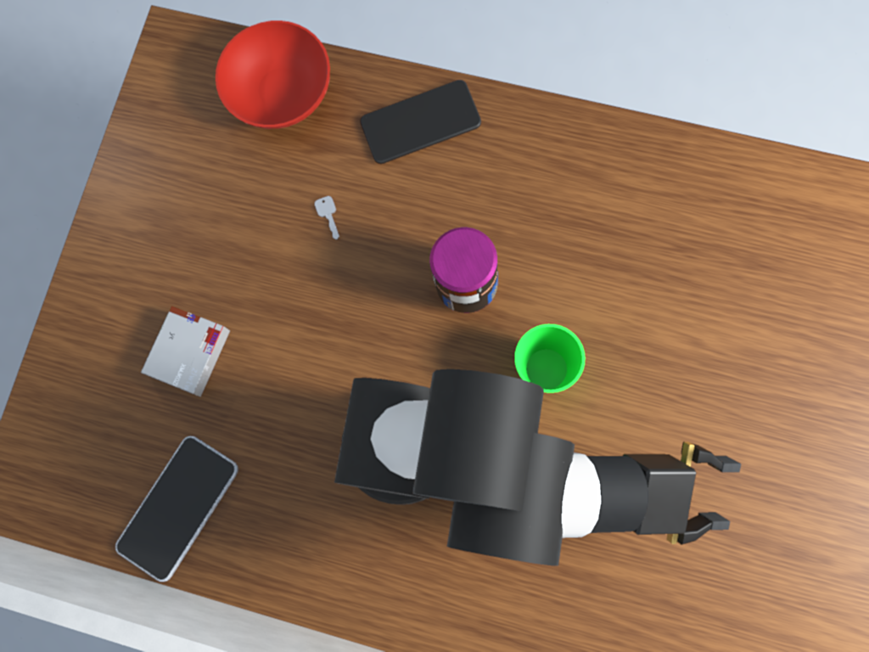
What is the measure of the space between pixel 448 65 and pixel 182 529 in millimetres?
1221

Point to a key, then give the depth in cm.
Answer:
(327, 212), 113.6 cm

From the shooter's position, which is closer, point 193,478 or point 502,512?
point 502,512

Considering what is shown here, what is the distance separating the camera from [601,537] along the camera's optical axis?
1035 mm

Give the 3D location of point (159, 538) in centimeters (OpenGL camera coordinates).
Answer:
(-31.7, -24.6, -106.1)

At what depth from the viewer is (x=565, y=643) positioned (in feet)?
3.33

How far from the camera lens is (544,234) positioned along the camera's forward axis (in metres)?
1.11

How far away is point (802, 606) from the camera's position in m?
1.00

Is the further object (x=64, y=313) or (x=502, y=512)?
(x=64, y=313)

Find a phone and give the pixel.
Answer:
[420, 121]

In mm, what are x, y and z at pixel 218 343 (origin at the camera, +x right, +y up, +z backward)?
(-257, -21, -1094)

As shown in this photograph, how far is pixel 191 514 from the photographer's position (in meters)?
1.06

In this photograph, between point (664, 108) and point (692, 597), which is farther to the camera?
point (664, 108)

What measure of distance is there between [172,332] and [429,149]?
38.5 centimetres

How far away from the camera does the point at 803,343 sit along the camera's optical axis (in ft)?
3.49

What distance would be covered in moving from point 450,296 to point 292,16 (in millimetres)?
1196

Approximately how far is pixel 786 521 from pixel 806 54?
1.22 meters

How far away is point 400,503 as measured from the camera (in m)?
1.03

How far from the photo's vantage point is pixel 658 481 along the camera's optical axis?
85.7 centimetres
